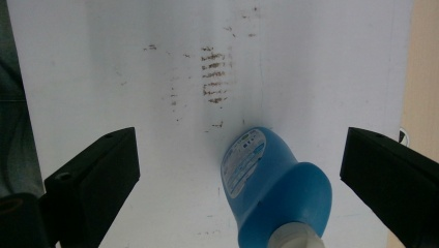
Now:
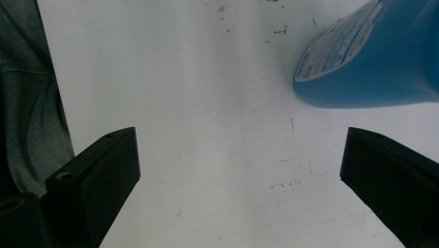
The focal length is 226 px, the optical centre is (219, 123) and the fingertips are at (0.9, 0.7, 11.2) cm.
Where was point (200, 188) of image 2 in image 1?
[146, 230]
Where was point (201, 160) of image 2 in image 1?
[148, 210]
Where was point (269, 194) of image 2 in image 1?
[197, 238]
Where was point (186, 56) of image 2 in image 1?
[143, 134]
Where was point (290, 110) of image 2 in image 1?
[218, 181]
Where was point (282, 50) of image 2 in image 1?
[217, 139]
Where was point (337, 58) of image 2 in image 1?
[232, 184]
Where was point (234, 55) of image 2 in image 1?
[180, 138]
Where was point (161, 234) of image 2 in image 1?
out of view
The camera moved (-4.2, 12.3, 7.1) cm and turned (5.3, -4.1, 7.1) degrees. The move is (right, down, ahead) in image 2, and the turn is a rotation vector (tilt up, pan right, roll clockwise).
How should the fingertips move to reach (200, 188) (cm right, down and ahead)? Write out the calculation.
In image 1: (146, 230)
Lens distortion: small
Corrected for the turn = (146, 230) rotated by (-5.3, 4.1, -7.1) degrees = (176, 262)
Disparity in y = 262 − 188 = 74 px
Pixels from centre = 262 − 123 = 139 px
Depth = (focal length × move down − pixels from centre × move ahead) ÷ disparity = (226 × 12.3 − 139 × 7.1) ÷ 74 = (2779.8 − 986.9) ÷ 74 = 1792.9 ÷ 74 = 24.2 cm
Right of the camera = (x − centre x) × depth ÷ focal length = (200 − 219) × 24.2 ÷ 226 = -2.0 cm
Down from the camera = (y − centre y) × depth ÷ focal length = (188 − 123) × 24.2 ÷ 226 = 7.0 cm
From the fingertips = (right, down, depth) − fingertips = (-2.0, 7.0, 24.2) − (0.9, 0.7, 11.2) = (-2.9, 6.3, 13.0) cm
Between the fingers? no
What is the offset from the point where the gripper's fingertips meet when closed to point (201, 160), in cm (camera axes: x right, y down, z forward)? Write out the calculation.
In image 1: (148, 210)
Lens distortion: small
Corrected for the turn = (148, 210) rotated by (-5.3, 4.1, -7.1) degrees = (176, 241)
Disparity in y = 241 − 160 = 81 px
Pixels from centre = 241 − 123 = 118 px
Depth = (focal length × move down − pixels from centre × move ahead) ÷ disparity = (226 × 12.3 − 118 × 7.1) ÷ 81 = (2779.8 − 837.8) ÷ 81 = 1942 ÷ 81 = 24.0 cm
Right of the camera = (x − centre x) × depth ÷ focal length = (201 − 219) × 24.0 ÷ 226 = -1.9 cm
Down from the camera = (y − centre y) × depth ÷ focal length = (160 − 123) × 24.0 ÷ 226 = 3.9 cm
From the fingertips = (right, down, depth) − fingertips = (-1.9, 3.9, 24.0) − (0.9, 0.7, 11.2) = (-2.8, 3.2, 12.8) cm
Between the fingers? no
